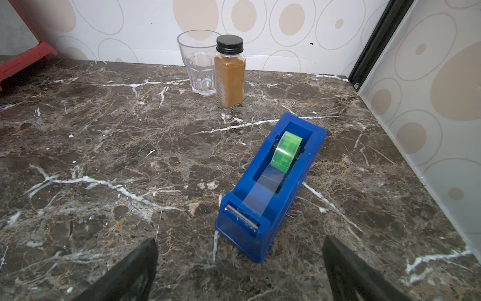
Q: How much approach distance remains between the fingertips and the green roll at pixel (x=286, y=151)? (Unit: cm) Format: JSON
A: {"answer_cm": 9.2}
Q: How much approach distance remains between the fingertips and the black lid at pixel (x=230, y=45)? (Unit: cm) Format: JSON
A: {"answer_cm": 22.8}
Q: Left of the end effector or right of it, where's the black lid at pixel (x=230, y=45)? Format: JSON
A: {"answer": "left"}
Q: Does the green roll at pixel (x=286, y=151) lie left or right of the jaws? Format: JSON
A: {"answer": "right"}
